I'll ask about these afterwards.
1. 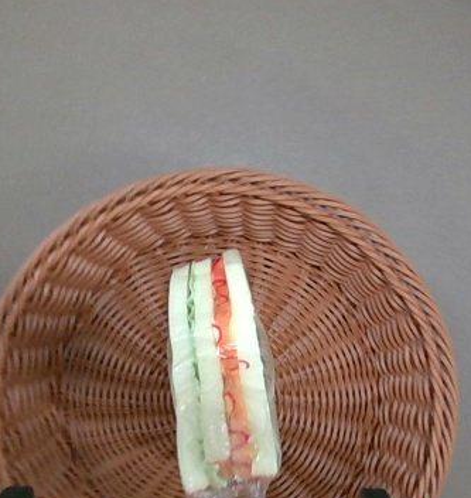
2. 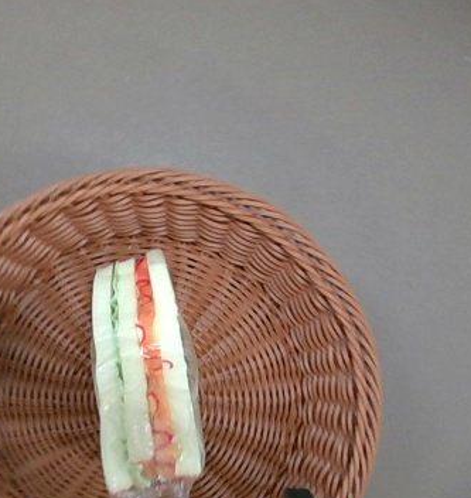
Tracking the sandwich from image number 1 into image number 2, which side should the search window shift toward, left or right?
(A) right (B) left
(B)
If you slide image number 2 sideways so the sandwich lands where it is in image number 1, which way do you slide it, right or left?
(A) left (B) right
(B)
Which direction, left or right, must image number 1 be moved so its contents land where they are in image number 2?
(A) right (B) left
(B)
